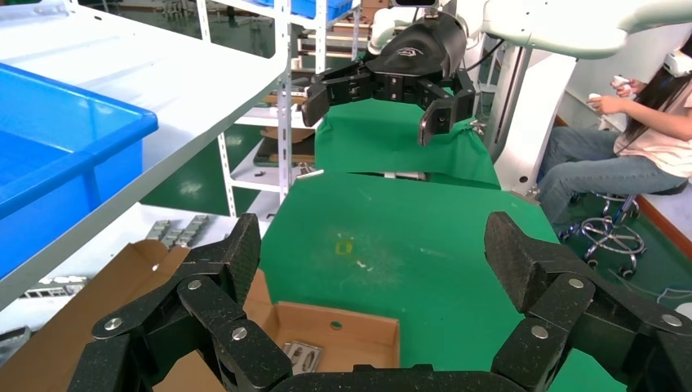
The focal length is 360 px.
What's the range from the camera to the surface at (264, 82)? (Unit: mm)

Approximately 604 millimeters.

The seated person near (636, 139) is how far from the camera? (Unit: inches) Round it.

Approximately 60 inches.

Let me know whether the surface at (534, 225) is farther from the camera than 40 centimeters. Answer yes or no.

Yes.

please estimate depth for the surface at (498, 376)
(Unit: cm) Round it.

Approximately 7 centimeters.

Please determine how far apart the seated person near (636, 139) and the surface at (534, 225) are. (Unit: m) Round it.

Approximately 1.20 meters.

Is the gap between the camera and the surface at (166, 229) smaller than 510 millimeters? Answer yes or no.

No.

